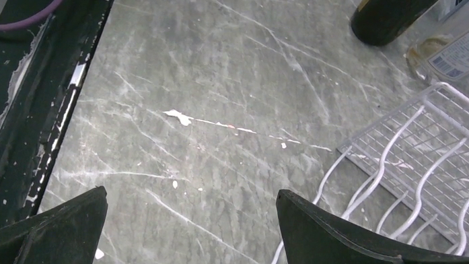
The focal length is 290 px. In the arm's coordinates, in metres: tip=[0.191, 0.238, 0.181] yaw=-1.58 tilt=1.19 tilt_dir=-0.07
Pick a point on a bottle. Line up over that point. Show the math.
Bottle: pixel (383, 17)
Going straight down, the gripper lands at: (173, 228)
Gap right in the picture ~ 0.268 m
Gap up in the picture ~ 0.274 m
Picture right, in the arm's axes = (cos(yaw), sin(yaw)) = (cos(-1.58), sin(-1.58)) = (-0.009, -1.000)
Picture up, in the arm's axes = (-sin(yaw), cos(yaw)) = (1.000, -0.009)
Move = gap right * picture right + gap up * picture up = 0.268 * (-0.009, -1.000) + 0.274 * (1.000, -0.009) = (0.272, -0.270) m
New position = tip + move = (0.191, 0.238) + (0.272, -0.270) = (0.463, -0.032) m
Distance to move = sqrt(0.272**2 + (-0.270)**2) = 0.383 m
Lined up to begin with (within 0.02 m)? 0.383 >= 0.02, so no
